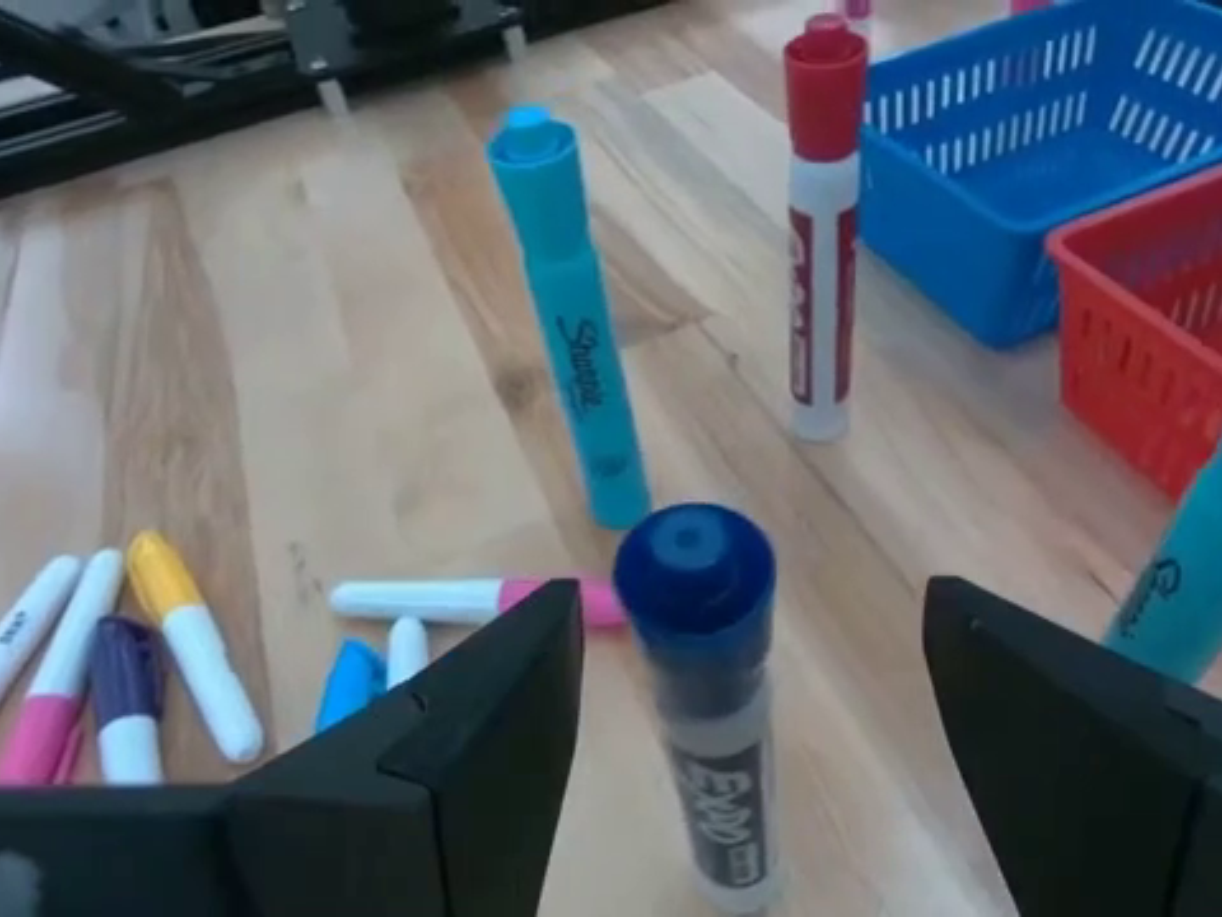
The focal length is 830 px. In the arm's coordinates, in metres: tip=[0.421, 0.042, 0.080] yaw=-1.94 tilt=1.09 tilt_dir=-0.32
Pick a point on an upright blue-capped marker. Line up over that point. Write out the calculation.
Upright blue-capped marker: pixel (698, 668)
Spot straight below the gripper: (754, 602)
Error right in the picture ≈ -0.006 m
Error up in the picture ≈ -0.014 m
Picture right, in the arm's axes = (cos(yaw), sin(yaw)) = (cos(-1.94), sin(-1.94)) = (-0.361, -0.933)
Picture up, in the arm's axes = (-sin(yaw), cos(yaw)) = (0.933, -0.361)
Move = error right * picture right + error up * picture up = -0.006 * (-0.361, -0.933) + (-0.014) * (0.933, -0.361) = (-0.011, 0.011) m
New position = tip + move = (0.421, 0.042) + (-0.011, 0.011) = (0.410, 0.053) m
Distance to move = sqrt((-0.011)^2 + 0.011^2) = 0.016 m
Lined up before moving (within 0.02 m)? 0.016 < 0.02, so yes
